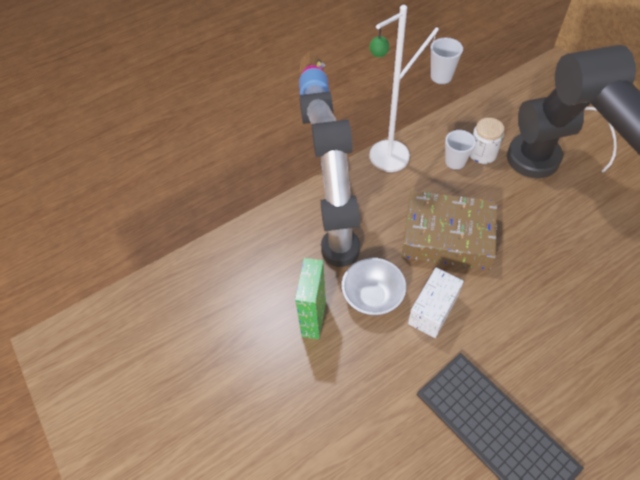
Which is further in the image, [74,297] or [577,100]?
[74,297]

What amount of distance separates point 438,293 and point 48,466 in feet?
4.525

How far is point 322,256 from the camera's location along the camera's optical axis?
1.304 m

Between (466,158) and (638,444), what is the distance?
0.730 m

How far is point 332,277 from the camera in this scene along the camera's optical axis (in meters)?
1.278

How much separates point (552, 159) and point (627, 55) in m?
0.354

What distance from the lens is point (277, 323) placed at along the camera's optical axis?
1.220m

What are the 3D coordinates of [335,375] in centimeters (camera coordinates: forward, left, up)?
(115.0, -3.2, -28.1)

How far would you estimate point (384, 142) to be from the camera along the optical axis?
148.2 cm

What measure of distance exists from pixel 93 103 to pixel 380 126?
136.8 cm

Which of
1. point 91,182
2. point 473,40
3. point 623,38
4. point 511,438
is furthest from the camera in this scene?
point 473,40

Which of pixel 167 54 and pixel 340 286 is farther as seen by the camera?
pixel 167 54

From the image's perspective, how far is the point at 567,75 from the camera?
3.682 ft

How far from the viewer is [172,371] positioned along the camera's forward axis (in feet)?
3.836

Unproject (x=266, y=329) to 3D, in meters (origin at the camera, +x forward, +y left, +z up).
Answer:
(1.213, 0.117, -0.196)

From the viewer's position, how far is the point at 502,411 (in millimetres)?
1080

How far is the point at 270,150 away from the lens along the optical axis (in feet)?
7.976

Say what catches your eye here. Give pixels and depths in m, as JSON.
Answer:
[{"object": "keyboard", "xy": [495, 426], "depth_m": 1.068}]
